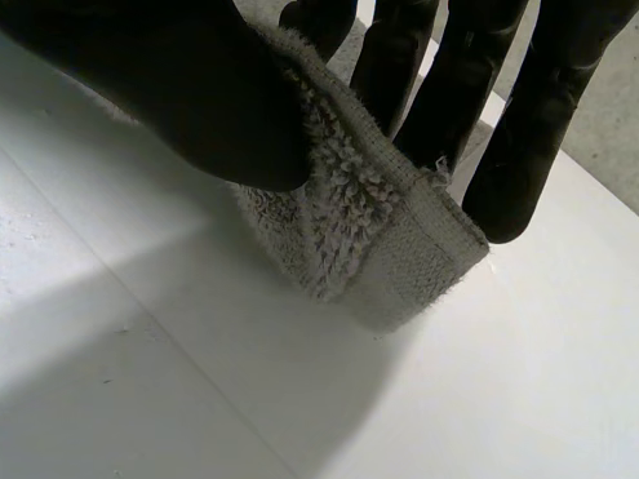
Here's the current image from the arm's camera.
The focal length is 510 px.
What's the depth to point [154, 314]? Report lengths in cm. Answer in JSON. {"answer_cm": 15}
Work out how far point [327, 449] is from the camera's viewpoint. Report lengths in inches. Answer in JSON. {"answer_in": 6}
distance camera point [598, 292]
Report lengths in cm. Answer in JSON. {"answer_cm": 34}
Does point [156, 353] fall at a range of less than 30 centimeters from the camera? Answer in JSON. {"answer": true}
